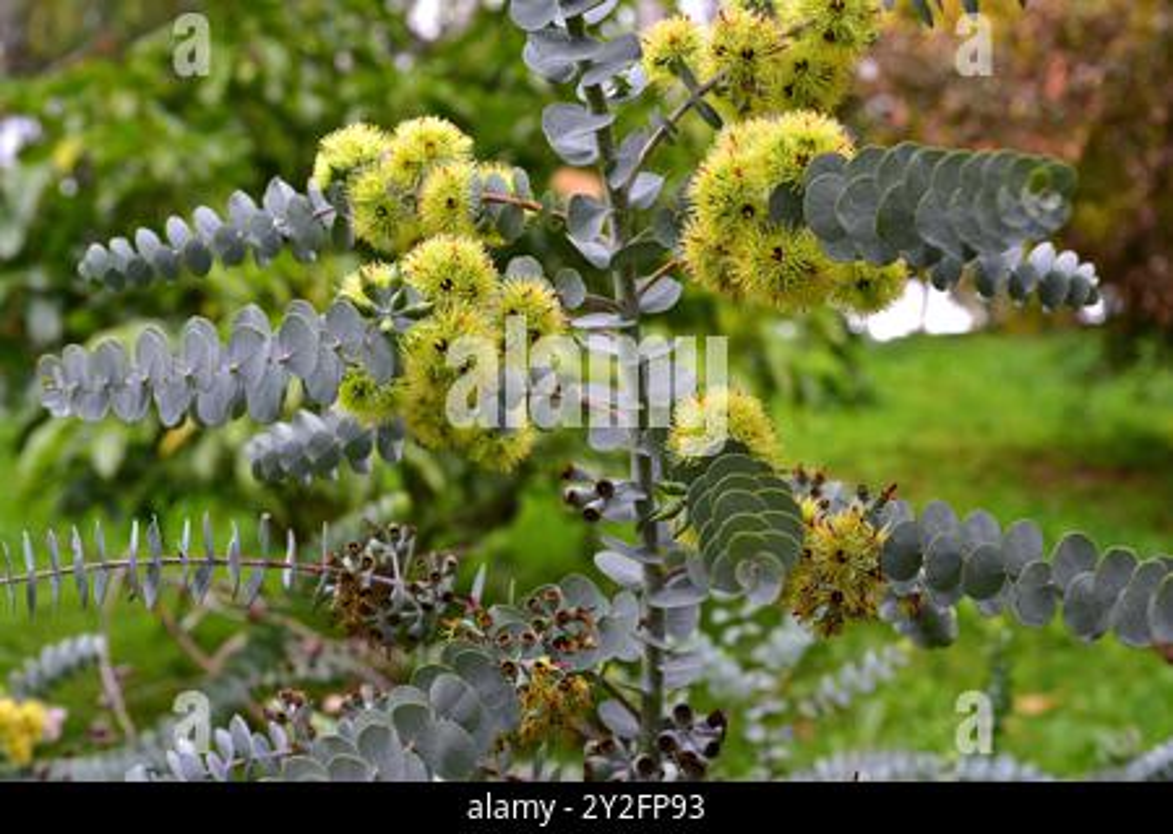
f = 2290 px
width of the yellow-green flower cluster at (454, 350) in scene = 0.4 feet
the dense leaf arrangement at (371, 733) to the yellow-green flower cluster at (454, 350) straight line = 0.9 feet
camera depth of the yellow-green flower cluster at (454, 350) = 4.5 feet
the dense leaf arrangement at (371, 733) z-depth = 4.0 feet
